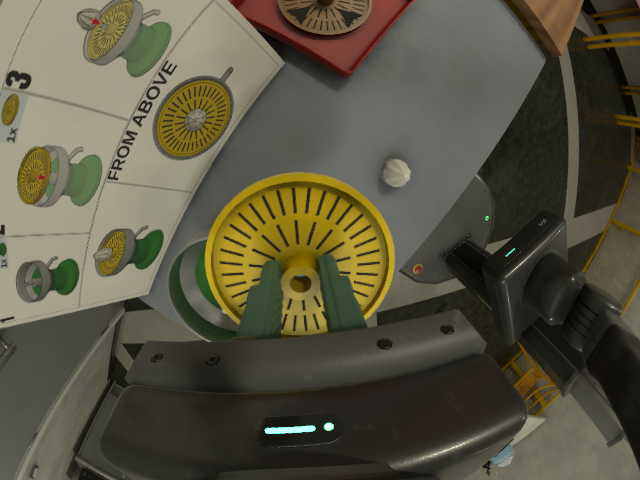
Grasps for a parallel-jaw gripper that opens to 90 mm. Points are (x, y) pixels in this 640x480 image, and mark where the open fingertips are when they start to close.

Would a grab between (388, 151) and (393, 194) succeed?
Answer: Yes

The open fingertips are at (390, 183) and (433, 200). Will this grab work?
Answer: No

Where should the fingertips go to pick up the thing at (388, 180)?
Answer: [[374, 174], [412, 169]]

